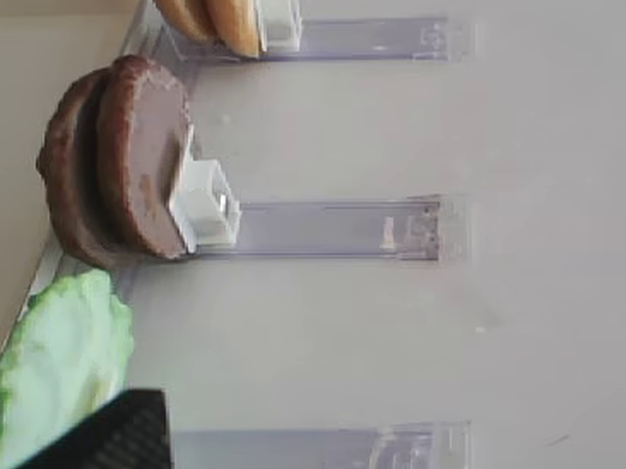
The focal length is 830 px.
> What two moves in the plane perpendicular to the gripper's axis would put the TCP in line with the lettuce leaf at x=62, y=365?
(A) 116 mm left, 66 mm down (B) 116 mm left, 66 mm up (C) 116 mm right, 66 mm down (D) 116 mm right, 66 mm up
(A) 116 mm left, 66 mm down
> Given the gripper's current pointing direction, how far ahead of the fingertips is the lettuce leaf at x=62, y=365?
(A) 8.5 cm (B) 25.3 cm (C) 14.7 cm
(C) 14.7 cm
